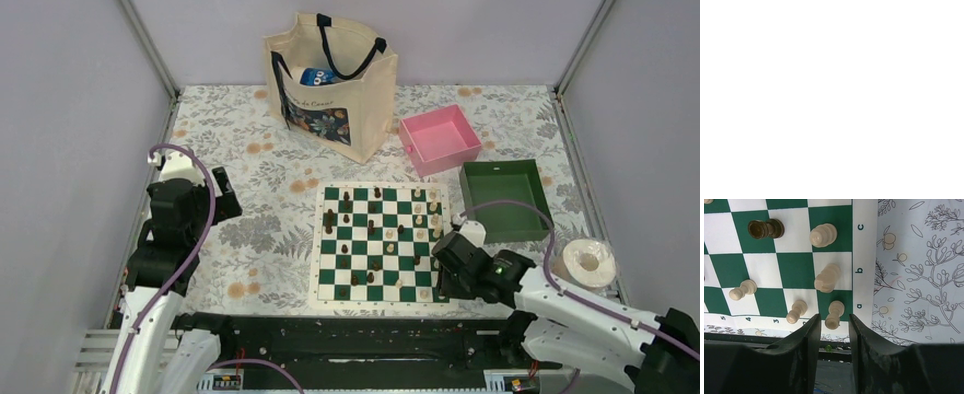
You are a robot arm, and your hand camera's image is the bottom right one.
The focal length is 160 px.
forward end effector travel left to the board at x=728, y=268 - 5.3 centimetres
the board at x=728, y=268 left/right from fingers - Left: 11.3 centimetres
